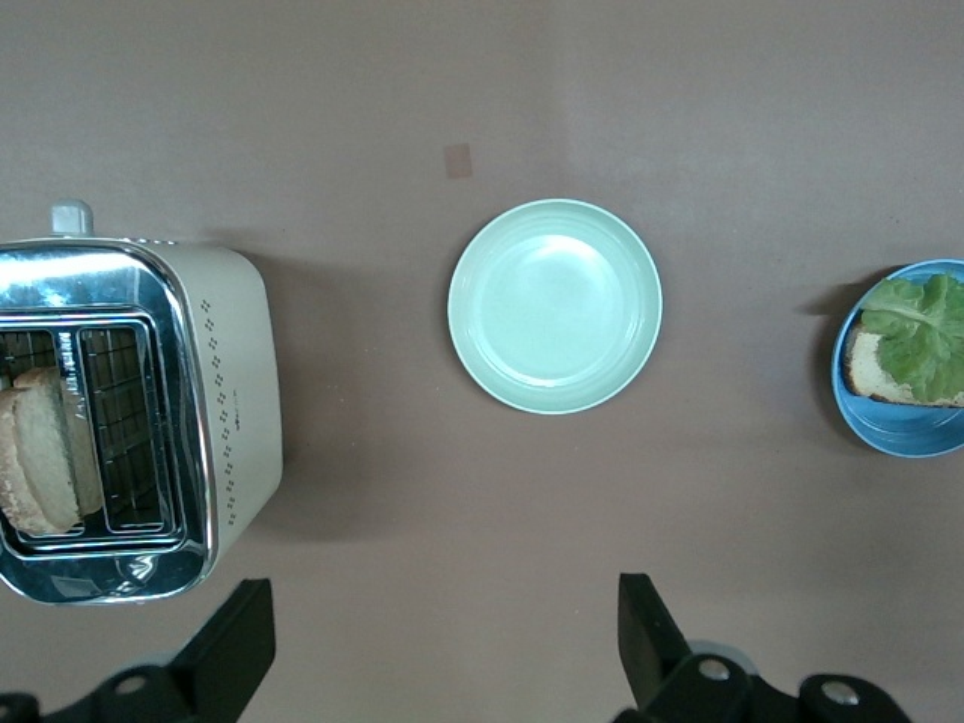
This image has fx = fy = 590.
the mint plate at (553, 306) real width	8 inches.
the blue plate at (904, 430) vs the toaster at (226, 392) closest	The toaster.
